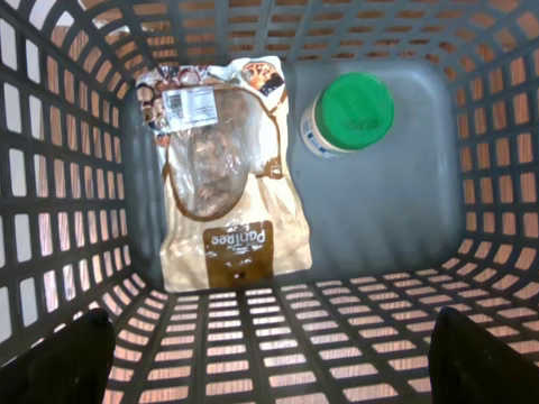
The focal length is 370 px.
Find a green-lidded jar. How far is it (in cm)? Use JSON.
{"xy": [346, 121], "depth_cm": 31.4}
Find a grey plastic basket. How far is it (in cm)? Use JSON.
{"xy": [29, 225], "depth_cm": 20.4}
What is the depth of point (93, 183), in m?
0.294
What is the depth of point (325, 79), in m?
0.392
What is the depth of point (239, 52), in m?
0.348
